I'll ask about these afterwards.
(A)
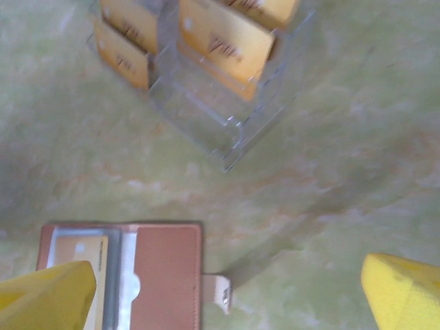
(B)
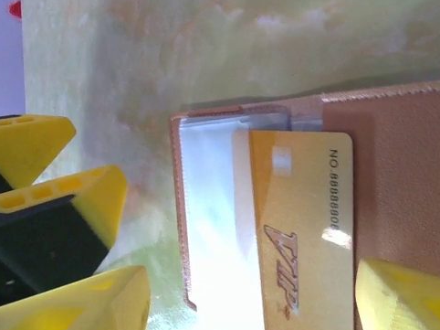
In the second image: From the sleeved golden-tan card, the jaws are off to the left as seen in the photo.
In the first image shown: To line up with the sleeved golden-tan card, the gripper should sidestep left.
